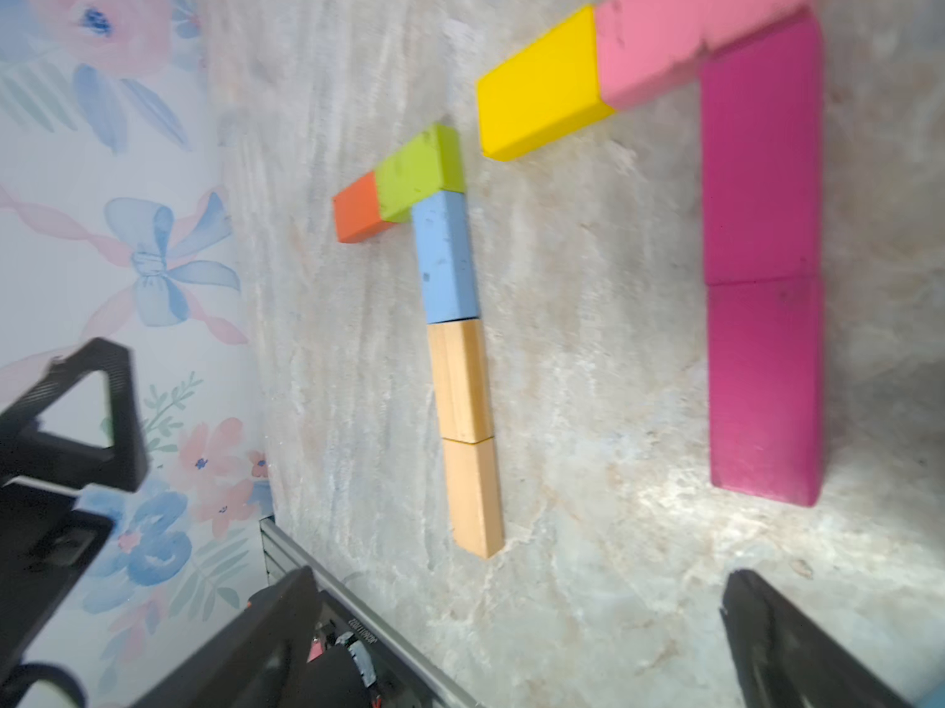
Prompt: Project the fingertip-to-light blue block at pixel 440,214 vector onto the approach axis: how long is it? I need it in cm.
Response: 15.7

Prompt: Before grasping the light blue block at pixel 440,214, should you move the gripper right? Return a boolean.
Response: false

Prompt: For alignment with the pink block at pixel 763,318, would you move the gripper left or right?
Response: right

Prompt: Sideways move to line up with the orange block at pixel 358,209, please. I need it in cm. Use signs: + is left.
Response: +11.1

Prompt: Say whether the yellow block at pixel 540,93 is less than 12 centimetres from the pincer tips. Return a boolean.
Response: false

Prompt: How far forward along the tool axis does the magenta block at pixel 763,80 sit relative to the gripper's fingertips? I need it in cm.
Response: 7.0

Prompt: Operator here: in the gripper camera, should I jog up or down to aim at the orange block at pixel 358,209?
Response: up

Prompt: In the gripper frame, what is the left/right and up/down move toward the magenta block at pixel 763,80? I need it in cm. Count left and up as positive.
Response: (-6.3, +10.0)

